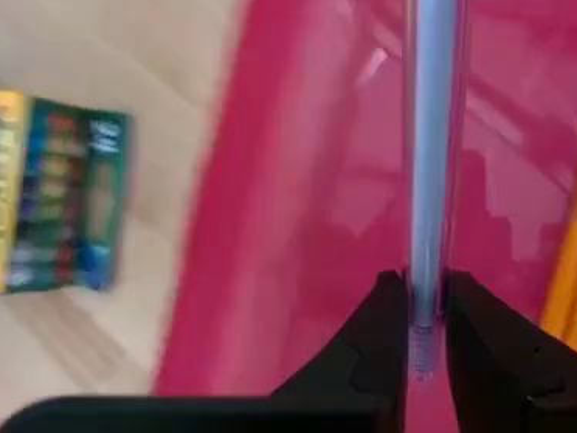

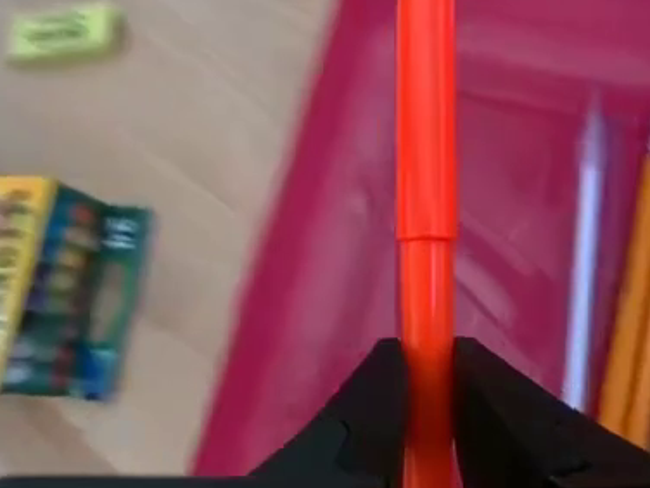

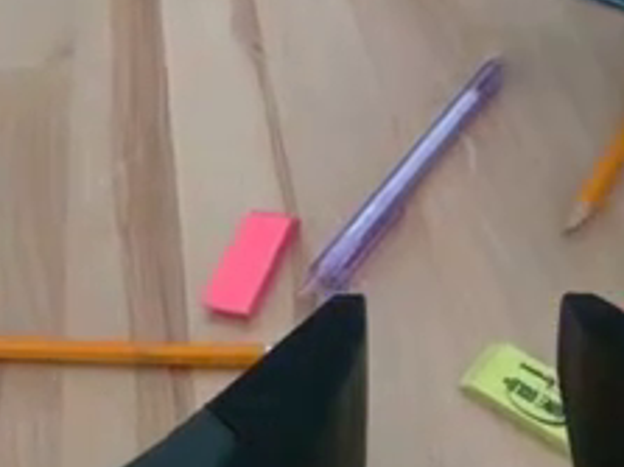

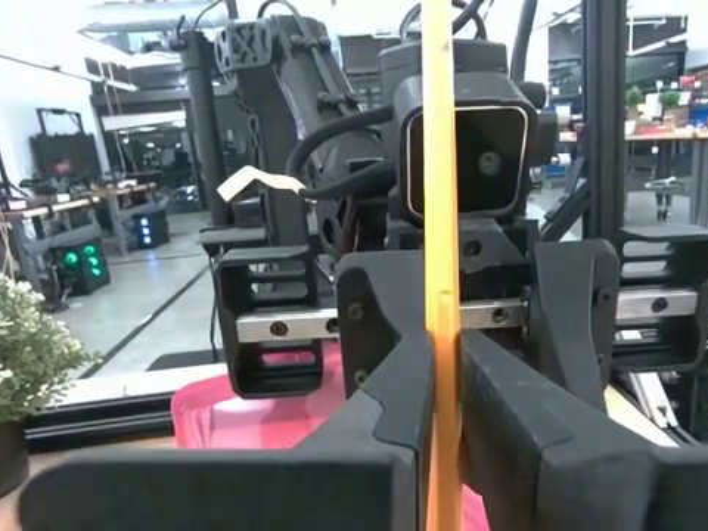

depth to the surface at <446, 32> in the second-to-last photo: 407 millimeters
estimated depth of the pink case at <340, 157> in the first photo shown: 175 millimeters
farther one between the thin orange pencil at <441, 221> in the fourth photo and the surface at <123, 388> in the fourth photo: The surface at <123, 388> in the fourth photo
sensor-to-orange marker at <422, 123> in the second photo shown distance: 98 millimeters
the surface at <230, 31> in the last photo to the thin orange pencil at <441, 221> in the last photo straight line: 387 millimeters
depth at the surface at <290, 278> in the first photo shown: 183 millimeters
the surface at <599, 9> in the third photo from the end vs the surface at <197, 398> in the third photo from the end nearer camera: The surface at <599, 9> in the third photo from the end
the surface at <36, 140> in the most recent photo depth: 4926 millimeters
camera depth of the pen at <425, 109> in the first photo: 76 millimeters
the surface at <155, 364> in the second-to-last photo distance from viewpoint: 326 millimeters
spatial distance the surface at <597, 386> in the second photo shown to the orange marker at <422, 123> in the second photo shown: 110 millimeters
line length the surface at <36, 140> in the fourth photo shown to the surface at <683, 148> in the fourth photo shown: 6146 millimeters
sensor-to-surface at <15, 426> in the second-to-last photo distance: 322 millimeters
